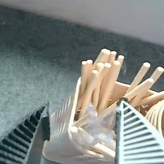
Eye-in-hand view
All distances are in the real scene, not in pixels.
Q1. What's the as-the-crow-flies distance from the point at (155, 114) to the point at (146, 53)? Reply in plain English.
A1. The distance from the point at (155, 114) to the point at (146, 53) is 276mm.

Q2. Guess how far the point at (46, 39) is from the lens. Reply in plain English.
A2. Relative to the camera, the point at (46, 39) sits at a depth of 405mm.

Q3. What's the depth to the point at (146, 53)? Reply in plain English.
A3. The distance between the lens and the point at (146, 53) is 462mm.

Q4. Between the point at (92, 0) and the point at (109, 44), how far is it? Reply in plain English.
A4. The point at (109, 44) and the point at (92, 0) sit about 95mm from each other.

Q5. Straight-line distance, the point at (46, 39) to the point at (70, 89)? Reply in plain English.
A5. Measured point to point, the point at (46, 39) and the point at (70, 89) are 103mm apart.

